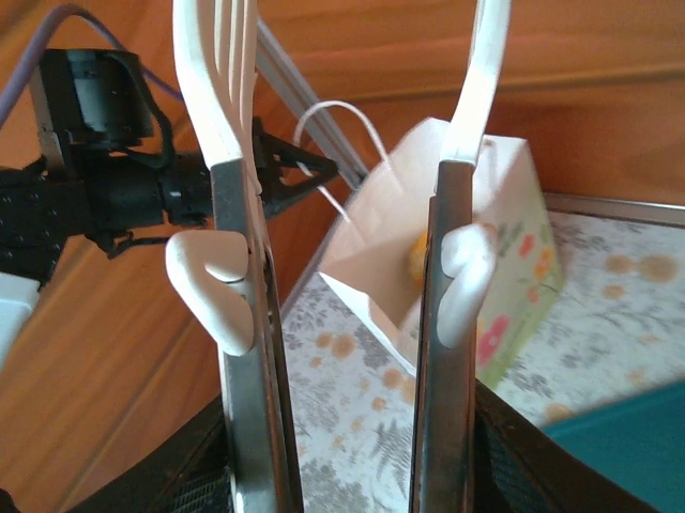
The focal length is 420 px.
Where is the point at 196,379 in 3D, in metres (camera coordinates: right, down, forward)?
(-0.263, 0.213, 0.739)

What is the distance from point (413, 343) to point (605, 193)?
1.341 ft

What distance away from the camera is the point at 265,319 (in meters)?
0.085

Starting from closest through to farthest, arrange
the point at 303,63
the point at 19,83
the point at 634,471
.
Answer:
the point at 19,83 → the point at 634,471 → the point at 303,63

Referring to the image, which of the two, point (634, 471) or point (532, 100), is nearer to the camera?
point (634, 471)

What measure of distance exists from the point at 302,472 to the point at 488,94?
596 mm

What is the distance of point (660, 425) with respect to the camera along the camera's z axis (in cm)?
40.6

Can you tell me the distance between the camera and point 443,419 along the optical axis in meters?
0.077

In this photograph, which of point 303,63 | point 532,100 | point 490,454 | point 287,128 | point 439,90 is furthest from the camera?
point 287,128

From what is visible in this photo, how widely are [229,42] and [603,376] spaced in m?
0.508

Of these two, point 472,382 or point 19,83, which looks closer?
point 472,382

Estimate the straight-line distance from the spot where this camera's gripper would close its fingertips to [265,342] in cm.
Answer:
2.7

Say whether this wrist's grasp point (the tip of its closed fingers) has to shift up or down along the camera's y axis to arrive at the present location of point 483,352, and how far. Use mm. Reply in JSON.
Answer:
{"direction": "down", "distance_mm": 68}

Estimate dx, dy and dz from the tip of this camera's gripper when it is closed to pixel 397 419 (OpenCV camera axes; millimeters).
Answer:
(69, 179, 457)

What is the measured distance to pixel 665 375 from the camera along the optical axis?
1.405 ft

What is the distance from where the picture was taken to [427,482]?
74 mm

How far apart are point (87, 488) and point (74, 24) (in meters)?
0.669

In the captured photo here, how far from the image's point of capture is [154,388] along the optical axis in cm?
68.5

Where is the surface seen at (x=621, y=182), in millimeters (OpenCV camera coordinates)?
(366, -104, 545)

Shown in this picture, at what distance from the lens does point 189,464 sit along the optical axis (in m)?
0.065

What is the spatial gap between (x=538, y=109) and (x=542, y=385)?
33.9 cm

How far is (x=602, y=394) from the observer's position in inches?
17.63

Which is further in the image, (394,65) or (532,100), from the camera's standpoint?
(394,65)

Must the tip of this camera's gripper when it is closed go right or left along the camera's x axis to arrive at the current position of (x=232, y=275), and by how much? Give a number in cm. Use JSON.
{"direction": "left", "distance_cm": 2.4}

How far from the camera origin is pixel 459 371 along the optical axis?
79 mm

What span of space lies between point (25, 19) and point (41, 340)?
391mm

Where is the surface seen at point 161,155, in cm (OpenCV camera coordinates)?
(-13.7, -7.9, 31.0)
